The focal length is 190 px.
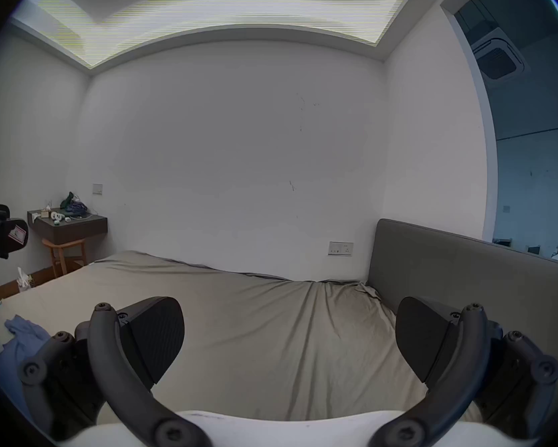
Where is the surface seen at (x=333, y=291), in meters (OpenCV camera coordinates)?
(0.352, 0.451, 1.169)

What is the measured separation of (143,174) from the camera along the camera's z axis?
4.054ft

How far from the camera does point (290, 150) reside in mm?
1209

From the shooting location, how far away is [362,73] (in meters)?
1.103

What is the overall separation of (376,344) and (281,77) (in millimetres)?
1719

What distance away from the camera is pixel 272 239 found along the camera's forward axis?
4.250 feet

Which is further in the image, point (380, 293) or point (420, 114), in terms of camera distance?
point (380, 293)

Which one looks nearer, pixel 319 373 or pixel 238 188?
pixel 319 373

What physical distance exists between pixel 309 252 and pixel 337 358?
0.784m

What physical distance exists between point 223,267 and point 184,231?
1.298ft

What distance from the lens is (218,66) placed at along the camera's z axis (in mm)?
1109

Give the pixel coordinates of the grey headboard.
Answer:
(454,266)

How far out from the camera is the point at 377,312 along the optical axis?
0.901 meters

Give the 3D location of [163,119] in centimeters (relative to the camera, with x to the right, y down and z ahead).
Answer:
(-91.9, -79.3, 117.3)

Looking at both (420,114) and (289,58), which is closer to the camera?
(420,114)

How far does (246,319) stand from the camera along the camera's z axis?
0.812 m

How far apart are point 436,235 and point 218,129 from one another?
143.3 cm

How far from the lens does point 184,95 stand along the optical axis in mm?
1145
